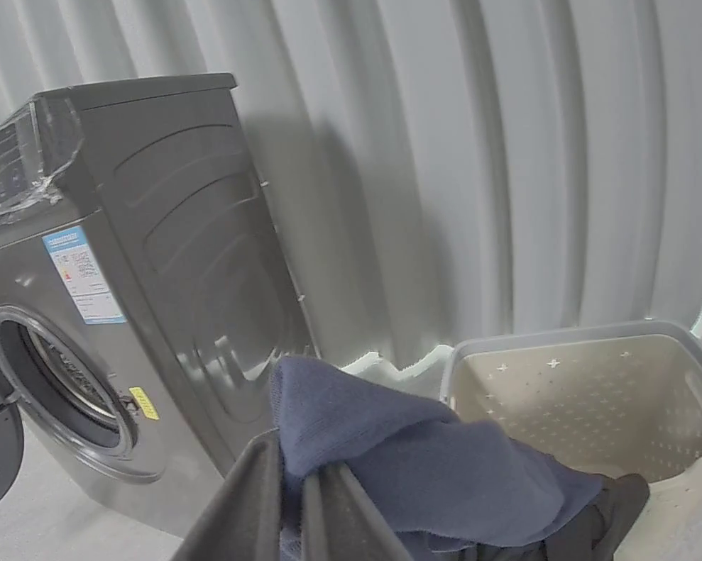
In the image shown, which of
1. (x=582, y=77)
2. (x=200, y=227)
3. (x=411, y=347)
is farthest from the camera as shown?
(x=411, y=347)

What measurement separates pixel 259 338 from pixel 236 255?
0.466 ft

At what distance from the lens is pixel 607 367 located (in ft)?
1.808

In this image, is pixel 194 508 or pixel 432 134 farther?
pixel 432 134

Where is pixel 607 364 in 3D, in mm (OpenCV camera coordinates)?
(419, 141, 549)

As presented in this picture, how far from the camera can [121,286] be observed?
0.324 meters

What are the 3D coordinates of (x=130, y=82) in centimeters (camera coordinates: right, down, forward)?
(-25.1, -23.0, 34.0)

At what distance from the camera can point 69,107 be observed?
255 millimetres

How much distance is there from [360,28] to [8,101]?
114.1 centimetres

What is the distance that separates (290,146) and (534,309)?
733 mm

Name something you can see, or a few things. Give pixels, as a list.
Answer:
- blue cloth (409,464)

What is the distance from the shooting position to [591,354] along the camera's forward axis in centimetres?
54.8

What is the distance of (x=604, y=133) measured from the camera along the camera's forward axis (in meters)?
0.704

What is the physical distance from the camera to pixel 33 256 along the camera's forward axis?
12.45 inches

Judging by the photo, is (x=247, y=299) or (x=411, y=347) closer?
(x=247, y=299)

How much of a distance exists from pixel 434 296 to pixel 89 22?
119.0cm

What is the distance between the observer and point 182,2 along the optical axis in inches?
26.09

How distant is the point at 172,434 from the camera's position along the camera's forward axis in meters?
0.427
